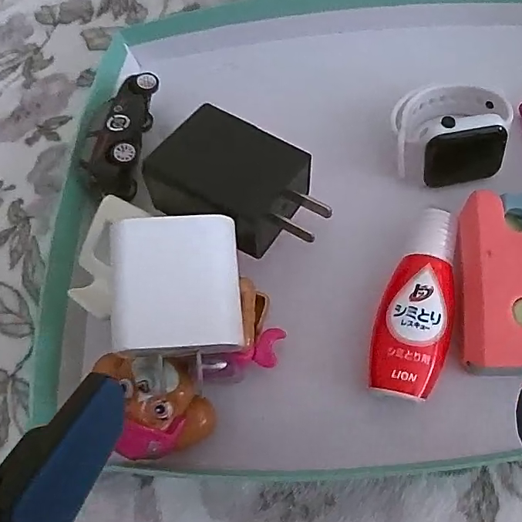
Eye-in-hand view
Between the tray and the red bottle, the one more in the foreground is the red bottle.
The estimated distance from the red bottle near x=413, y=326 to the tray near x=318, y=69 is 153 mm.
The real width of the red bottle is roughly 26 mm.
